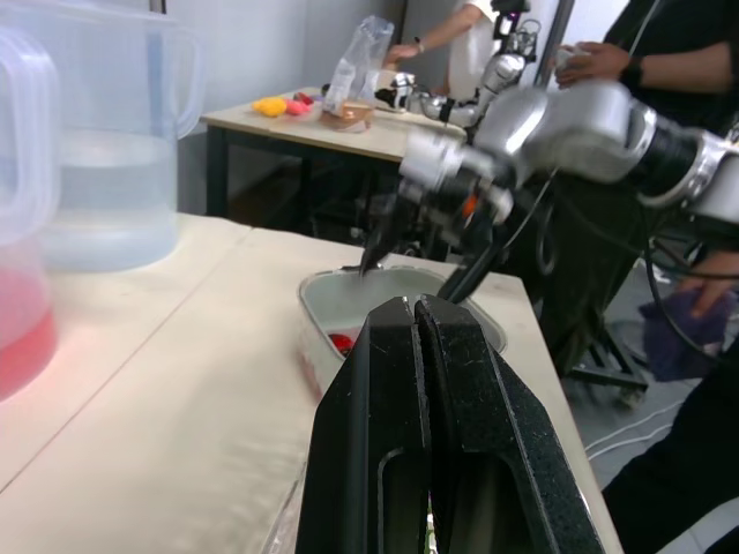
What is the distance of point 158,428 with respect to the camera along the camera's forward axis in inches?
13.09

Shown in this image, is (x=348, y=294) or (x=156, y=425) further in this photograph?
(x=348, y=294)

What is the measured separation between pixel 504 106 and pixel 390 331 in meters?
0.334

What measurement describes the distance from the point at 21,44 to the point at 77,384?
9.65 inches

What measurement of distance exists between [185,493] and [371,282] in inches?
8.99

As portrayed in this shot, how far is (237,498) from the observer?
0.291 metres

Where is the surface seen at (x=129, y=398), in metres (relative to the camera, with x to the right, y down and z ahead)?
(-0.191, 0.094, 0.355)

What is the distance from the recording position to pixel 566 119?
1.069 ft

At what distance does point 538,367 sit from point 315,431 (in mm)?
442

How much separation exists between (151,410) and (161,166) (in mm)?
295

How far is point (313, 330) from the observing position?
339mm

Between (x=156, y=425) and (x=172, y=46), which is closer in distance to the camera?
(x=156, y=425)

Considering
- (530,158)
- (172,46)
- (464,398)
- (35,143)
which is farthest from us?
(172,46)

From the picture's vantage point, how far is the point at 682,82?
87.1cm

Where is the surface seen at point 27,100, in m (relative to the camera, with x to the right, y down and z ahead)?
(-0.200, -0.104, 0.259)

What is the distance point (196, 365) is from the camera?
39.8 centimetres

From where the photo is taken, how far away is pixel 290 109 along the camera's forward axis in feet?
4.831

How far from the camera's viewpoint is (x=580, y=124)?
316 mm

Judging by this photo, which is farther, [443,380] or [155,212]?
[155,212]

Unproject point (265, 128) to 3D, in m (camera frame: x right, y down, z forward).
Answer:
(-0.294, -0.411, 1.232)

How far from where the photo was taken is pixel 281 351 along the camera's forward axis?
0.424m

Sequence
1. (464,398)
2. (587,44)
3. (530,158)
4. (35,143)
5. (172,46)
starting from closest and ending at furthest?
(464,398) → (35,143) → (530,158) → (172,46) → (587,44)
